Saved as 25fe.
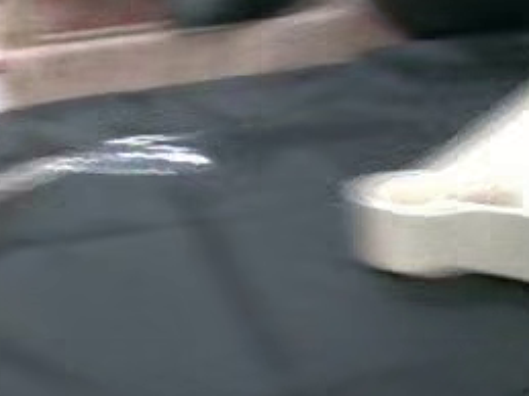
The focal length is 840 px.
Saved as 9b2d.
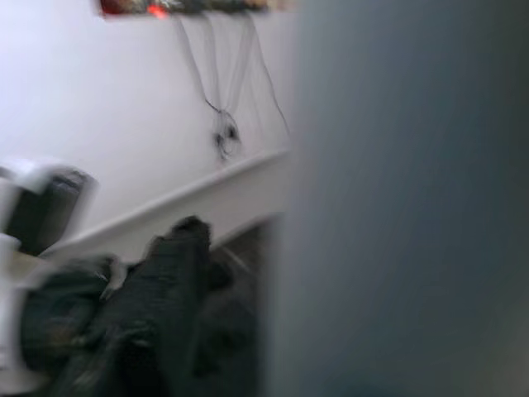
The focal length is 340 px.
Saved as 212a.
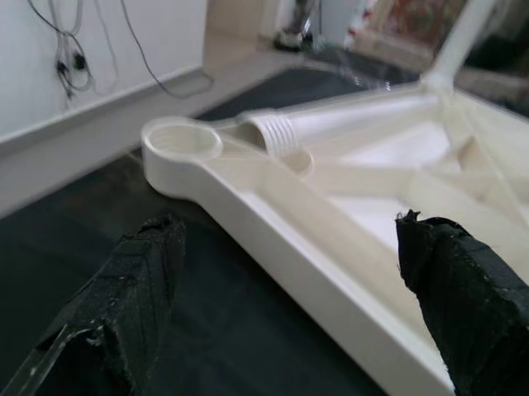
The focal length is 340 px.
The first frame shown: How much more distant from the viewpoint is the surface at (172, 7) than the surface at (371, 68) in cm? 26.3 cm
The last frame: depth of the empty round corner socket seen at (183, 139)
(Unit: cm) 22.0 cm
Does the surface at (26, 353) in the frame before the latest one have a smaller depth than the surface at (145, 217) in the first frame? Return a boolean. True
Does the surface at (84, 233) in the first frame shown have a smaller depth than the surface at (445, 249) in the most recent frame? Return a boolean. False
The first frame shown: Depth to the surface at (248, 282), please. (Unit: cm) 38.9 cm
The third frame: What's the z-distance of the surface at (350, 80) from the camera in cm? 49.2 cm
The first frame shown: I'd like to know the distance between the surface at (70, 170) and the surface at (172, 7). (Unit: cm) 52.2 cm
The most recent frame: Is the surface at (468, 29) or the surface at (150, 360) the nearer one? The surface at (150, 360)
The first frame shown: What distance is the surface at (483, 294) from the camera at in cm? 36.6 cm
